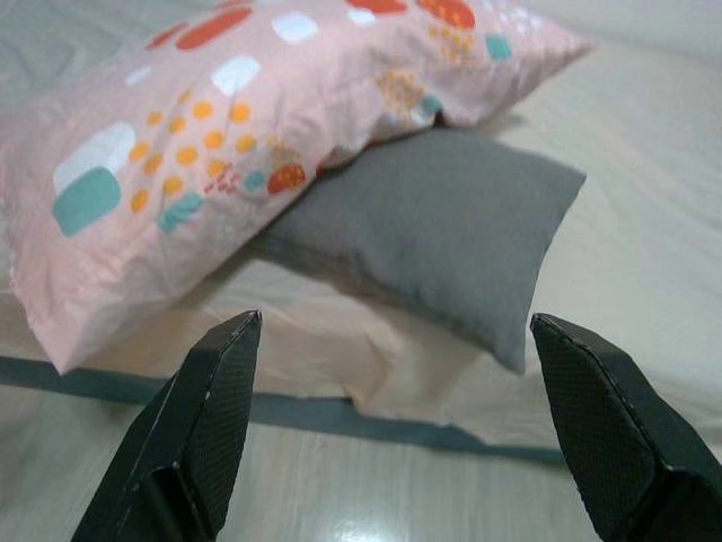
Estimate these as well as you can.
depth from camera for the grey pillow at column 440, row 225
about 424 mm

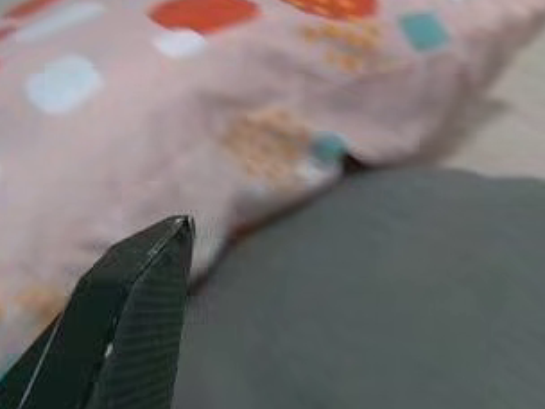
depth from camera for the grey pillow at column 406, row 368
about 377 mm

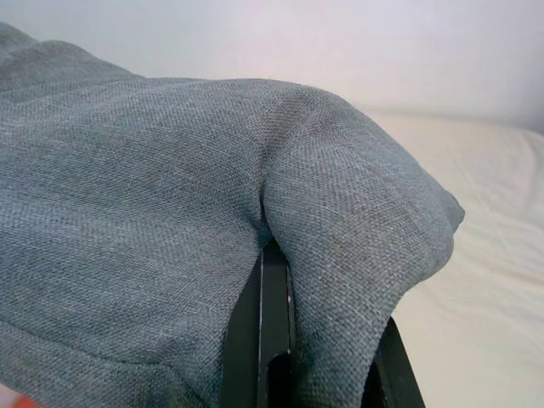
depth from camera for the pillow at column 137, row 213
about 101 mm

